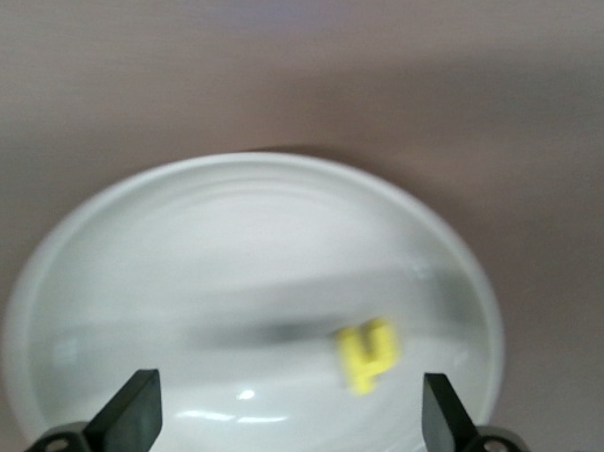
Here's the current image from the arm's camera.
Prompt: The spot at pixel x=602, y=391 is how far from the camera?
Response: That's 0.218 m.

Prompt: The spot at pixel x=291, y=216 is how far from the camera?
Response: That's 0.183 m.

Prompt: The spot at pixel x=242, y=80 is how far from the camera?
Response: That's 0.168 m.

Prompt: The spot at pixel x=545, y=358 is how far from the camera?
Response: That's 0.212 m.

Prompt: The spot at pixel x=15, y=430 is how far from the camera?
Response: That's 0.230 m.

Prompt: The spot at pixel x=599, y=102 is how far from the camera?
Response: That's 0.169 m.

